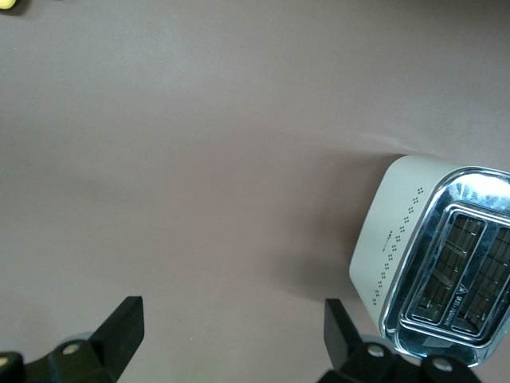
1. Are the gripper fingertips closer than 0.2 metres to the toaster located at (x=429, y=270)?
no
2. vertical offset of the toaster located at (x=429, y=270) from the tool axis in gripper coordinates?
down: 0.056 metres
